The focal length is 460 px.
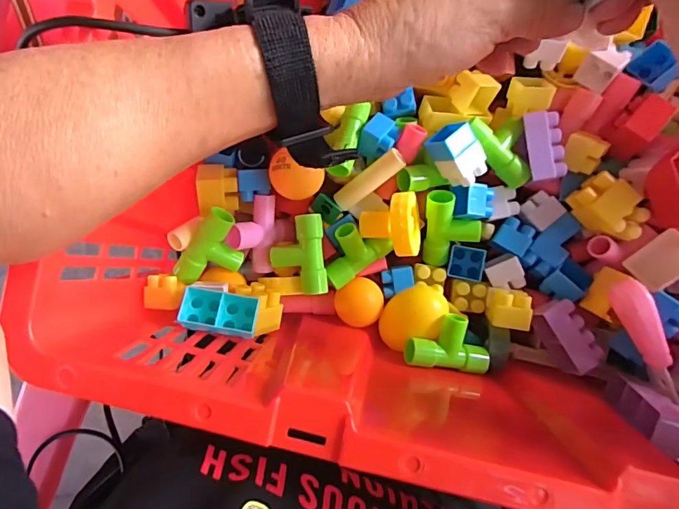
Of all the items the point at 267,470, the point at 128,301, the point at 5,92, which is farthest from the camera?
the point at 128,301

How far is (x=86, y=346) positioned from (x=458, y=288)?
24.9 centimetres

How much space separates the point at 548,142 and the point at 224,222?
0.227m

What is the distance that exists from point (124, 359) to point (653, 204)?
0.334m

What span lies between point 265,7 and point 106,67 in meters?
0.087

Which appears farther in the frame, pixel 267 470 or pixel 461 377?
pixel 461 377

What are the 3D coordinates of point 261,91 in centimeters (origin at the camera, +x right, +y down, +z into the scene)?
(-3.4, -7.0, 19.5)

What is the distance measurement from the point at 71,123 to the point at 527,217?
29.5cm

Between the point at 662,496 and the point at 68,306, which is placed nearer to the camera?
the point at 662,496

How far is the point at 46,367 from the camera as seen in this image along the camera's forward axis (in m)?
0.215

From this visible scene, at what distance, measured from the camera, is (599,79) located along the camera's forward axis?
34.1 centimetres

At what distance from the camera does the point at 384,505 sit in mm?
266

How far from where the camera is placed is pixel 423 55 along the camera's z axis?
0.665 ft

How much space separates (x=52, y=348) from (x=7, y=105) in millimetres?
121

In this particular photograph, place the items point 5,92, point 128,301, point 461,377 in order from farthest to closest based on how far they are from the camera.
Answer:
point 461,377 > point 128,301 > point 5,92

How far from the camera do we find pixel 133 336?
26.1 cm

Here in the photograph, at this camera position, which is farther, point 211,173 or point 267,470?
point 211,173

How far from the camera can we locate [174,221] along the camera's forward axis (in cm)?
31.7

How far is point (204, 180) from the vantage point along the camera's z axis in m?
0.312

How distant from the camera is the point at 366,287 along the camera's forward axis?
34.5 centimetres

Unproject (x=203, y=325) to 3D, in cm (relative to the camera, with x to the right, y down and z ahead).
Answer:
(-8.7, 4.5, 28.7)

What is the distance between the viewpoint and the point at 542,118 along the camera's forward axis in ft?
1.058

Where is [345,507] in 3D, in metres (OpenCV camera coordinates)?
(0.003, 0.138, 0.251)
